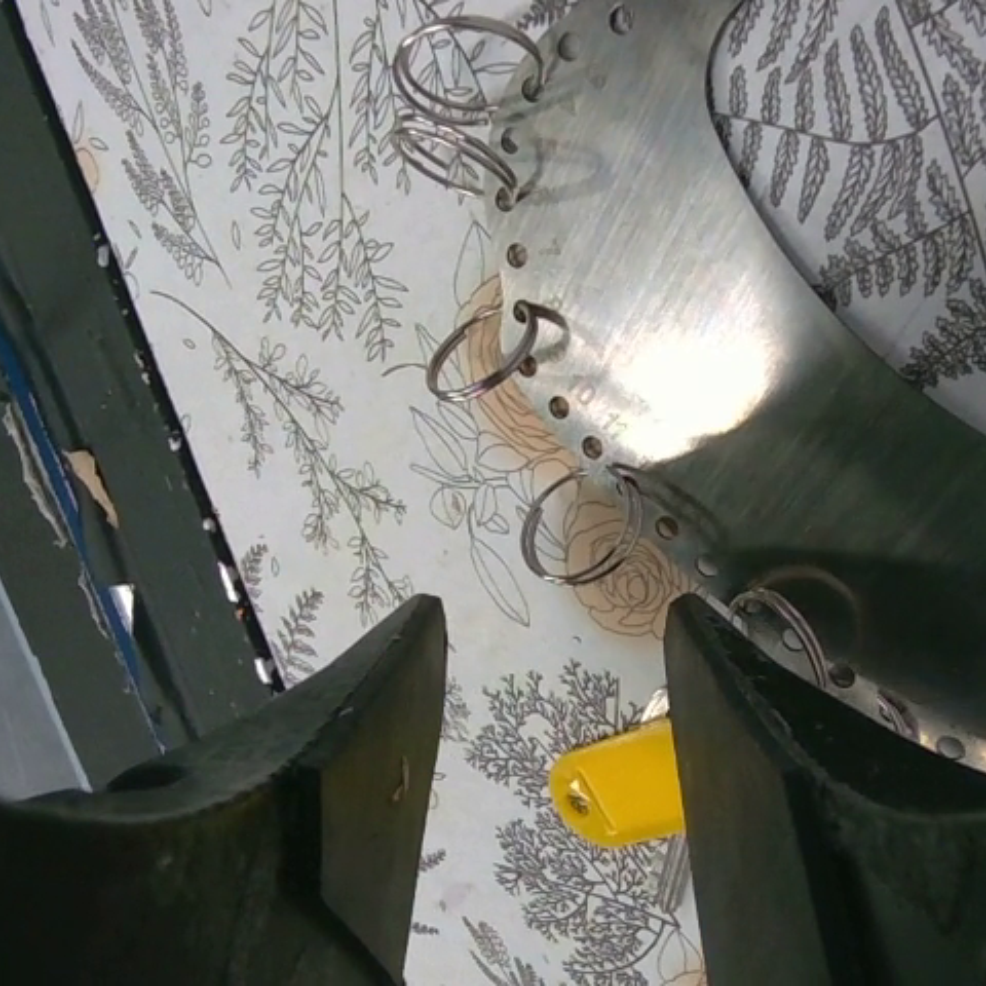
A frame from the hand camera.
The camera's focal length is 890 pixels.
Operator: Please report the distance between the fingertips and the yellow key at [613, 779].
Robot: About 48 mm.
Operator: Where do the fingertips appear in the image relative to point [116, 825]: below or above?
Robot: Above.
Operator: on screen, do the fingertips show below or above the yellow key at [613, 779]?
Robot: Above.
